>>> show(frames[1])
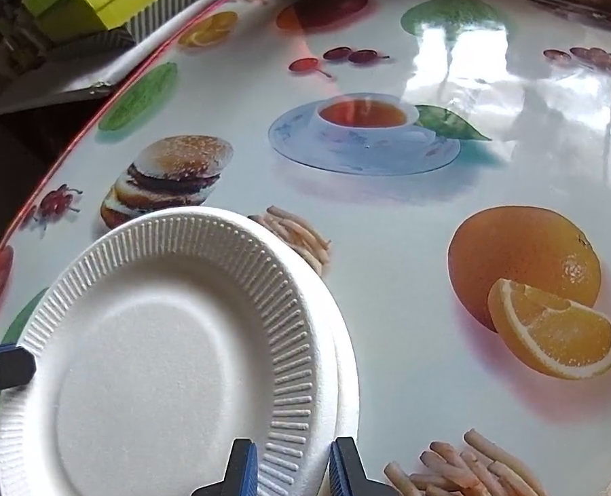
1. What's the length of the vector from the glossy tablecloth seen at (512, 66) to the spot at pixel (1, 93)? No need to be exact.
1.01 metres.
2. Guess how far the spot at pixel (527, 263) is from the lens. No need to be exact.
0.15 metres.
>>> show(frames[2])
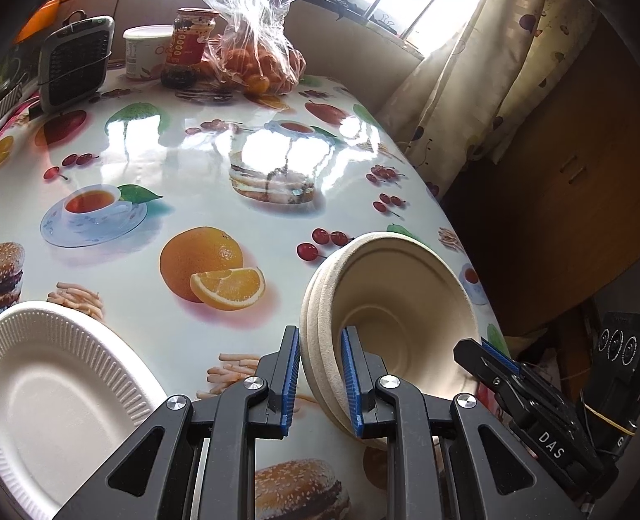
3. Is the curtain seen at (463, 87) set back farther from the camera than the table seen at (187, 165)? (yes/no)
Yes.
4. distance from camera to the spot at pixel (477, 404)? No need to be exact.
0.06 metres.
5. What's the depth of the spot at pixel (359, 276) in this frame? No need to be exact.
0.16 metres.
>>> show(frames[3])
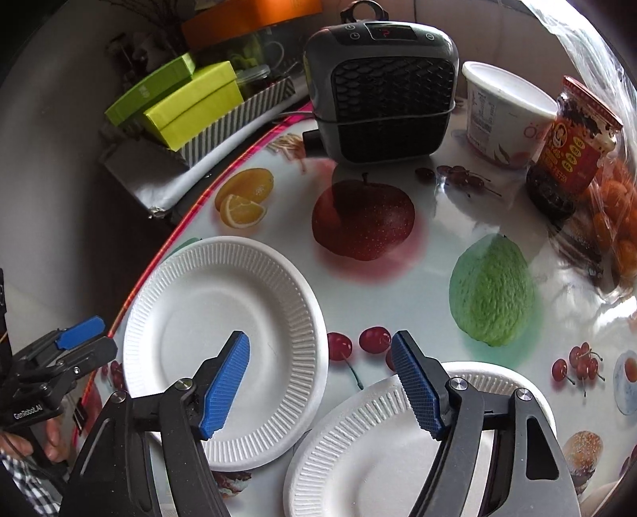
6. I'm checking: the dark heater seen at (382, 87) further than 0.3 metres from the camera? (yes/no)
No.
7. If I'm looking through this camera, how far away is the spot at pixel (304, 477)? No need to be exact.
0.10 metres.
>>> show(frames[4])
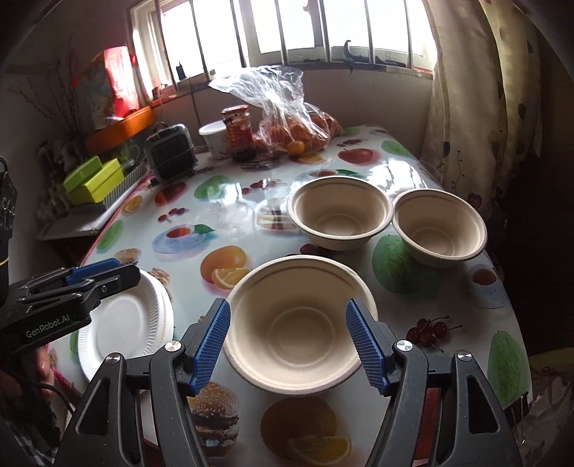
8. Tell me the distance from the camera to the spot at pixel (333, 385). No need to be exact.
0.13 metres.
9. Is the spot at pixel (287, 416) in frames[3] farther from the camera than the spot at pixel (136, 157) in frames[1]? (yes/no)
No.
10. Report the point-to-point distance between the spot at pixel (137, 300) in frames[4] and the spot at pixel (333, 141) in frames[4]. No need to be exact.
0.57 metres.
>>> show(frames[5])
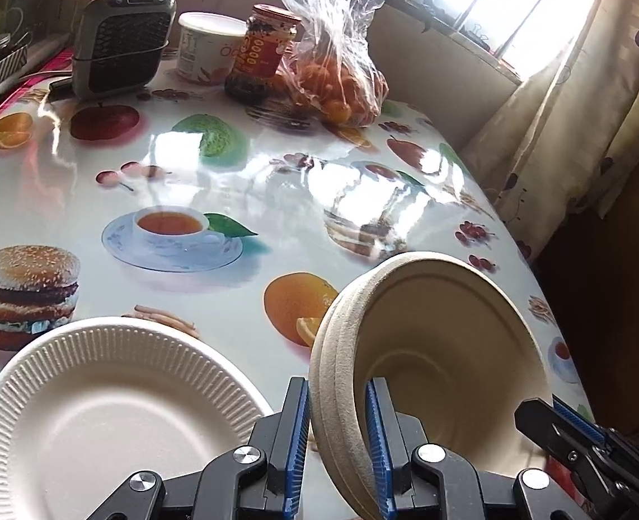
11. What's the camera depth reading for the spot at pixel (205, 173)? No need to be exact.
0.31 metres.
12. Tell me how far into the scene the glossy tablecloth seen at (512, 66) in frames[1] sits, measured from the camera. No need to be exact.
0.23 metres.
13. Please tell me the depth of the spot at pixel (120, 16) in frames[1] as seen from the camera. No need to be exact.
0.47 metres.
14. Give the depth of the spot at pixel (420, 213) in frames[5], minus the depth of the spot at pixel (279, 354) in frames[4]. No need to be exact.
0.22 metres.
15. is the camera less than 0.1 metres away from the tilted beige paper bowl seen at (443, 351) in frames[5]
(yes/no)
No.
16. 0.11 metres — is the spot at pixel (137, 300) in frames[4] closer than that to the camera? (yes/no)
No.
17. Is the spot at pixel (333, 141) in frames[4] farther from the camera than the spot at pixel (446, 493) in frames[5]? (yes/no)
Yes.
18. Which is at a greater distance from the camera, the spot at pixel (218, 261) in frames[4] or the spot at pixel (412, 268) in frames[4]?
The spot at pixel (218, 261) in frames[4].
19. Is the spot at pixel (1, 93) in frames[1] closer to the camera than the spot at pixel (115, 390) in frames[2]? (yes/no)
No.
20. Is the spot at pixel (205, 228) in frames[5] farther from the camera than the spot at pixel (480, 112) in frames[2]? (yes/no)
No.
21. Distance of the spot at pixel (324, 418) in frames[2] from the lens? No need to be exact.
0.15 metres.
